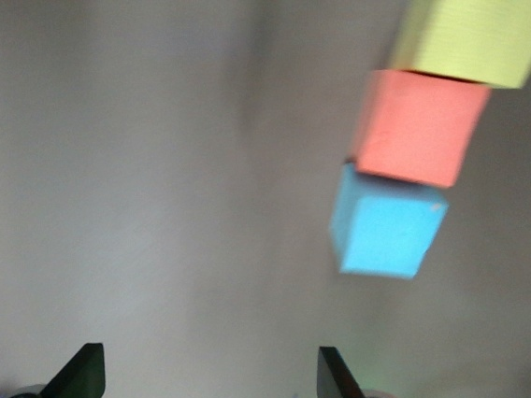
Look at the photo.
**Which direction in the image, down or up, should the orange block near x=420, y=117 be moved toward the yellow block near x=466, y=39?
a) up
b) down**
a) up

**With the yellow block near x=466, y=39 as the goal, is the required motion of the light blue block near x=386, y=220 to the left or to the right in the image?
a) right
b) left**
a) right

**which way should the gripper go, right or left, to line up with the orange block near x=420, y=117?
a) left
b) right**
b) right

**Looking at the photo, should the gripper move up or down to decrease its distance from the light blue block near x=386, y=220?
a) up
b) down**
a) up

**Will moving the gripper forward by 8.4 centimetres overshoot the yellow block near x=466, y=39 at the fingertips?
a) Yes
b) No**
a) Yes

